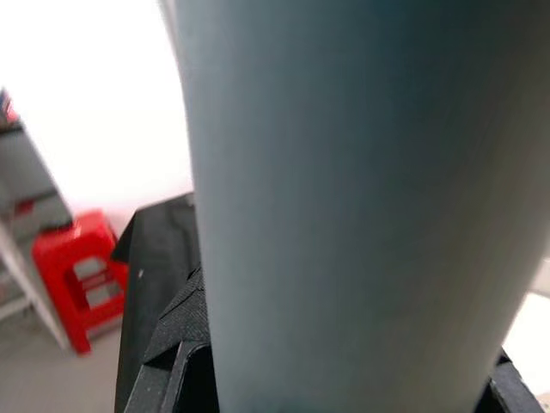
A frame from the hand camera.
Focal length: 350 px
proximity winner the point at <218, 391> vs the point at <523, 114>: the point at <523, 114>
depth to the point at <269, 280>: 50 millimetres
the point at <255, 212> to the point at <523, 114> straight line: 34 millimetres
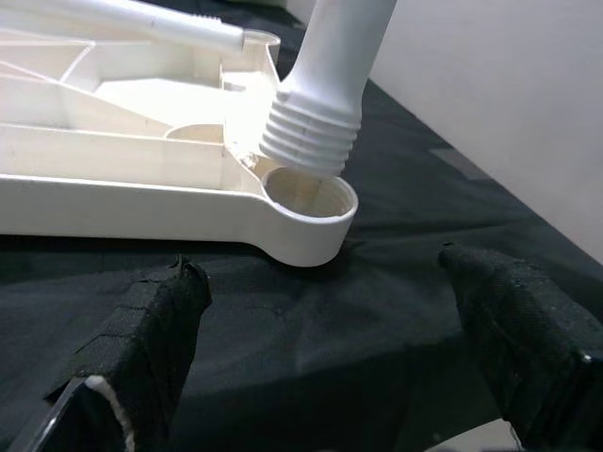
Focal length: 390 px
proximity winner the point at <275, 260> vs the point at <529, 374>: the point at <529, 374>
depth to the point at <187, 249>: 196 millimetres
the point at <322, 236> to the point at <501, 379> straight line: 123 millimetres
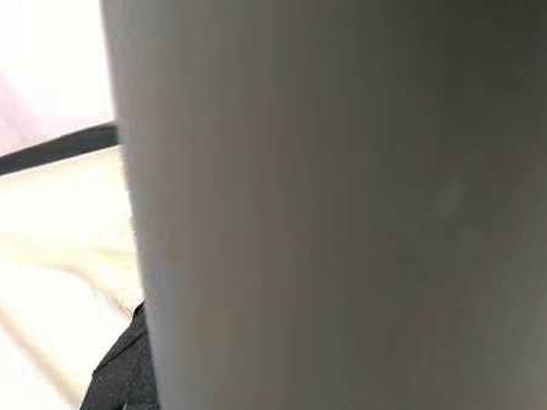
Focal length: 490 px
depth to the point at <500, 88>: 38 millimetres
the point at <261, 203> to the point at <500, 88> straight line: 21 millimetres
